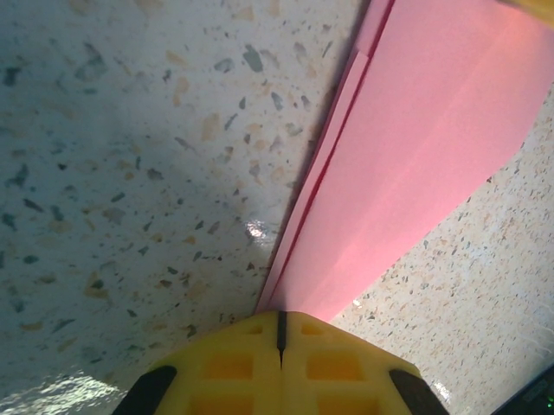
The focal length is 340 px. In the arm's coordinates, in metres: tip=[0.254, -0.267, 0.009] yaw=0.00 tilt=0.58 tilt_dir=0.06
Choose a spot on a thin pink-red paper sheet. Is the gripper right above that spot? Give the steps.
Thin pink-red paper sheet: at (447, 79)
Where the gripper would land: (277, 325)
Error right in the image ≈ 0.054 m
Error up in the image ≈ 0.063 m
Image right, in the arm's axes = (cos(yaw), sin(yaw)) = (cos(0.00), sin(0.00)) = (1.000, 0.000)
Image up, in the arm's axes = (-sin(yaw), cos(yaw)) = (0.000, 1.000)
Move = error right * image right + error up * image up = 0.054 * (1.000, 0.000) + 0.063 * (0.000, 1.000) = (0.054, 0.063) m
Target = tip + move = (0.254, -0.267) + (0.054, 0.063) = (0.308, -0.204) m
Distance to move = sqrt(0.054^2 + 0.063^2) = 0.083 m
Lined up (within 0.02 m)? 0.083 >= 0.02, so no
